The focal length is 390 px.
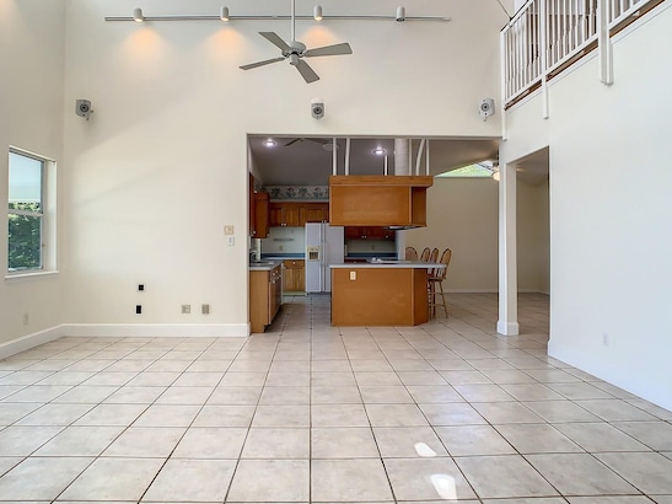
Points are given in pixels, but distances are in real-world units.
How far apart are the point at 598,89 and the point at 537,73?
113 cm

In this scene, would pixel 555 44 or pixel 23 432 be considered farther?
pixel 555 44

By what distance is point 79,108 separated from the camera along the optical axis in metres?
4.64

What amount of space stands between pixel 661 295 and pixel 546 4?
323cm

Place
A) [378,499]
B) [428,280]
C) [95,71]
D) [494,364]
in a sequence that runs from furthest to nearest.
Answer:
1. [428,280]
2. [95,71]
3. [494,364]
4. [378,499]

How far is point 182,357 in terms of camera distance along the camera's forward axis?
13.1 ft

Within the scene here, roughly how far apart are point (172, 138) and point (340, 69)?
88.9 inches

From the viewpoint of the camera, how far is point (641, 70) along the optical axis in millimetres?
2875

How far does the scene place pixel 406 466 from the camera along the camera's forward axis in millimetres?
2008

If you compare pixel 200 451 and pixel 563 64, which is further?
pixel 563 64

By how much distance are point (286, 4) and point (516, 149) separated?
334 centimetres

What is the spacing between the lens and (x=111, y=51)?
4.76m

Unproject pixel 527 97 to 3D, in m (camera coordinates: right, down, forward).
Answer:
(2.17, -1.75, 4.43)

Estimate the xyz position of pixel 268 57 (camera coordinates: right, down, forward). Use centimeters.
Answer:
(-85, -244, 487)

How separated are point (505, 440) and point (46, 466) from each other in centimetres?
245

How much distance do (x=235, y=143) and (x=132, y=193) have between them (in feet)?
4.63

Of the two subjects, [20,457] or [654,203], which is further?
[654,203]

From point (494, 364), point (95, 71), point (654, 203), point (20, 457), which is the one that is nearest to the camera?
point (20, 457)

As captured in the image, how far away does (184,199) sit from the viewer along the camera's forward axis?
15.8 feet

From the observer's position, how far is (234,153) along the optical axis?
4.84 m

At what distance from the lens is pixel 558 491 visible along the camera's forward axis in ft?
5.94

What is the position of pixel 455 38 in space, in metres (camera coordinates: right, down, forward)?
(1.51, -2.71, 4.94)

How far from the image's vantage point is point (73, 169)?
4.76m
